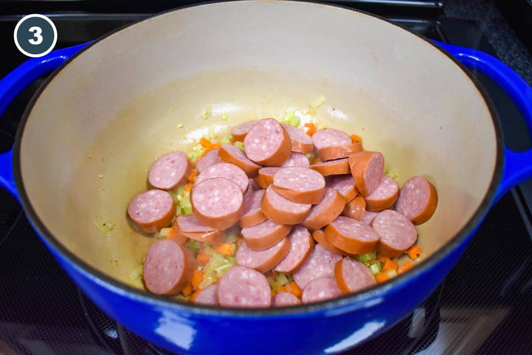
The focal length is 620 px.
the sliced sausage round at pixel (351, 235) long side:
31 millimetres
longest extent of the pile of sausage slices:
180 millimetres
